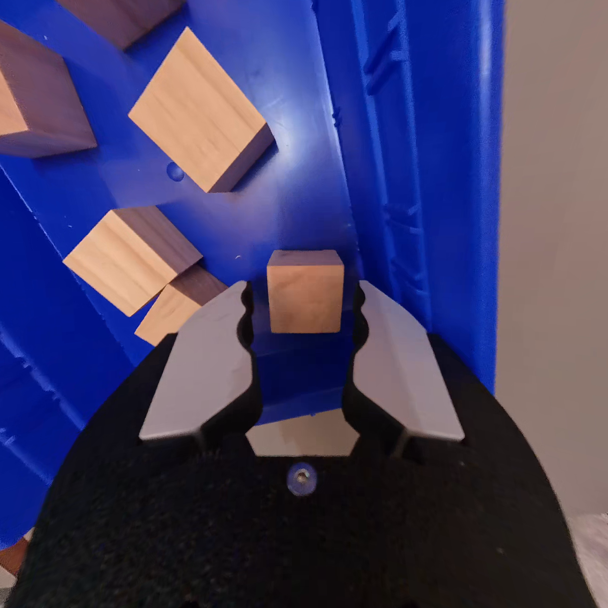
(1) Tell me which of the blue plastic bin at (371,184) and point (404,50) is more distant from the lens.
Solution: The blue plastic bin at (371,184).
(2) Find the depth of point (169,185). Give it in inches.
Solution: 5.8 inches.
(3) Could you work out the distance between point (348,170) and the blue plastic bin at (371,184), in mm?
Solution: 34 millimeters.
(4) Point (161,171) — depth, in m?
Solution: 0.144 meters.
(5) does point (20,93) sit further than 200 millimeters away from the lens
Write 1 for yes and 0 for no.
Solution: 0
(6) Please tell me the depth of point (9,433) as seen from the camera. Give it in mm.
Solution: 122 millimeters.
